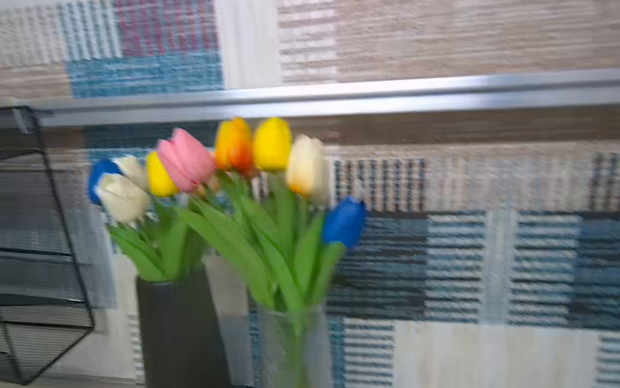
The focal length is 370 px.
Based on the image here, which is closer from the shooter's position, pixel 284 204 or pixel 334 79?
pixel 284 204

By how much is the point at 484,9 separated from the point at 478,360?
0.398m

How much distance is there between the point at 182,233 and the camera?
361 millimetres

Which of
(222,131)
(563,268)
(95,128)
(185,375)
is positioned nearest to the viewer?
(222,131)

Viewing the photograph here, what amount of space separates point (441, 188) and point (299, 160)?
234 millimetres

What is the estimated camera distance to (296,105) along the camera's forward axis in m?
0.419

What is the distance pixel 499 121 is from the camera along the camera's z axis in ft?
1.403

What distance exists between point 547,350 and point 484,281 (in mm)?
118

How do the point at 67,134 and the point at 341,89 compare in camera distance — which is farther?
the point at 67,134

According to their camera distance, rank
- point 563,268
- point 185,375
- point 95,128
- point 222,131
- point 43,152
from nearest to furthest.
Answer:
1. point 222,131
2. point 185,375
3. point 563,268
4. point 43,152
5. point 95,128

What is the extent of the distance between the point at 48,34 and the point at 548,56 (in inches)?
23.75

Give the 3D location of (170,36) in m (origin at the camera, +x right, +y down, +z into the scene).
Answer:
(-0.170, -0.177, 0.485)

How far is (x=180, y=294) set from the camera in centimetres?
37.4

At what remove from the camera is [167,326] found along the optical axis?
0.375m

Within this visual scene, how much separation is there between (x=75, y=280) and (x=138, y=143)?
229 millimetres

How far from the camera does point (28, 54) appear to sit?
0.526 meters

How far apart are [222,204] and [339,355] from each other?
0.282 m

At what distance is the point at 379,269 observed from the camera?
486 millimetres

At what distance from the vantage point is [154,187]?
1.187 feet

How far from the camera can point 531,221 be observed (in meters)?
0.437

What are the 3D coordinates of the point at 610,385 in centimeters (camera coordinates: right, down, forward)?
(38.7, 23.0, 43.8)

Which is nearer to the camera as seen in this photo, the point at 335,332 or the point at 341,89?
the point at 341,89

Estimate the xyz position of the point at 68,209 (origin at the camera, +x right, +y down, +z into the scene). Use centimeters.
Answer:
(-35.6, 2.5, 56.3)
